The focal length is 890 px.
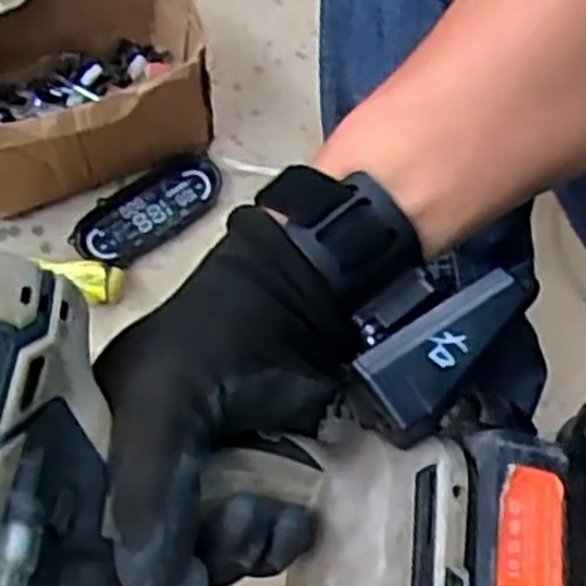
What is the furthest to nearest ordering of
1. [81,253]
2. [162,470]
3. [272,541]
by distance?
[81,253] > [272,541] > [162,470]

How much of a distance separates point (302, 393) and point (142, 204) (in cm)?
43.7

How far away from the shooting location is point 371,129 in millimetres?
311

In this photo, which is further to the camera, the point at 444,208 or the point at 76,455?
the point at 444,208

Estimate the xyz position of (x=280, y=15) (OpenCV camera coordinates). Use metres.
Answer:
(-0.012, -0.248, 0.803)

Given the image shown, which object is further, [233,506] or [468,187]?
[468,187]

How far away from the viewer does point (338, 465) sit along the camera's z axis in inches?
12.39

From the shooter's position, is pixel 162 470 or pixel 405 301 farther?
pixel 405 301

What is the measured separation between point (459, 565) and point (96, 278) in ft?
1.386

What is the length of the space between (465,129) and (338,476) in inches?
4.97

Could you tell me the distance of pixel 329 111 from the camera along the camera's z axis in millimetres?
474

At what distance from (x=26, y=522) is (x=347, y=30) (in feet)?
0.985

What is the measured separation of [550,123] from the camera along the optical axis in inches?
12.00

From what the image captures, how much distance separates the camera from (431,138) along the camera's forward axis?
0.304 m

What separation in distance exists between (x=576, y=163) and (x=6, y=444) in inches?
8.43

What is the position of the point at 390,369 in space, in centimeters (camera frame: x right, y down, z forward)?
(3.3, 2.6, 30.1)

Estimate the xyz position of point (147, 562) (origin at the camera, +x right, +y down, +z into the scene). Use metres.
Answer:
(-0.043, 0.079, 0.256)

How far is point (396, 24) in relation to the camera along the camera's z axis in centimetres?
41.2

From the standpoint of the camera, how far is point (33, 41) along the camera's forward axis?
730 mm

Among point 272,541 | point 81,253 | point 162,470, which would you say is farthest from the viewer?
point 81,253

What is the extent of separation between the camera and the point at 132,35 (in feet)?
2.447

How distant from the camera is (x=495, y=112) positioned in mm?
301

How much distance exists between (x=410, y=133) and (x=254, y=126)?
0.456m
